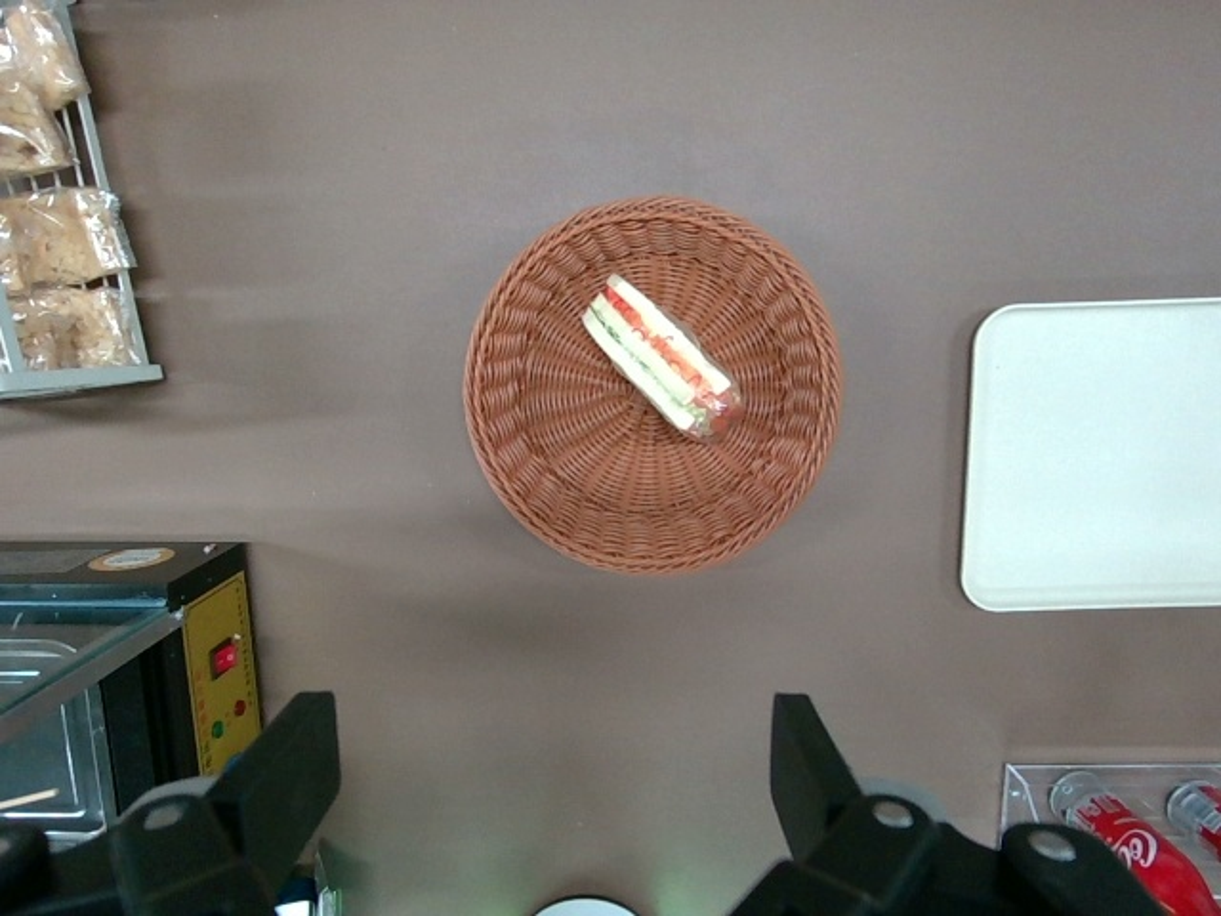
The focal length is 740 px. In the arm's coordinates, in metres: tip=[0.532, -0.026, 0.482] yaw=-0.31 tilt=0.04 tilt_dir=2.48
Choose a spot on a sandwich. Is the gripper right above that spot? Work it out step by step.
Sandwich: pixel (657, 355)
Where the gripper would land: (618, 444)
Offset right in the picture ≈ 0.031 m
Offset up in the picture ≈ 0.074 m
Picture right, in the arm's axes = (cos(yaw), sin(yaw)) = (cos(-0.31), sin(-0.31)) = (0.952, -0.305)
Picture up, in the arm's axes = (-sin(yaw), cos(yaw)) = (0.305, 0.952)
Move = offset right × picture right + offset up × picture up = 0.031 × (0.952, -0.305) + 0.074 × (0.305, 0.952) = (0.052, 0.061) m
Goal = tip + move = (0.532, -0.026) + (0.052, 0.061) = (0.584, 0.035) m
Distance to move = √(0.052² + 0.061²) = 0.080 m
Lined up (within 0.02 m)? 0.080 ≥ 0.02, so no
